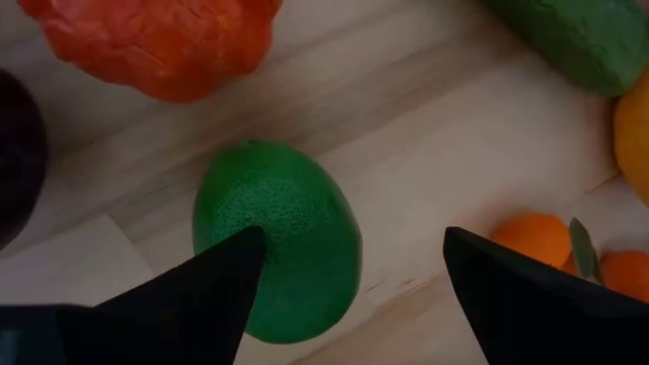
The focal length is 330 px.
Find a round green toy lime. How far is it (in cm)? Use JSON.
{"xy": [267, 189], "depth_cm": 10.9}
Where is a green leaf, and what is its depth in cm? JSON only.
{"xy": [584, 253], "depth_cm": 18.9}
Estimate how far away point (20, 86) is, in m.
0.11
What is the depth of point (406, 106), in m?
0.17
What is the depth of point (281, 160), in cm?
11.5
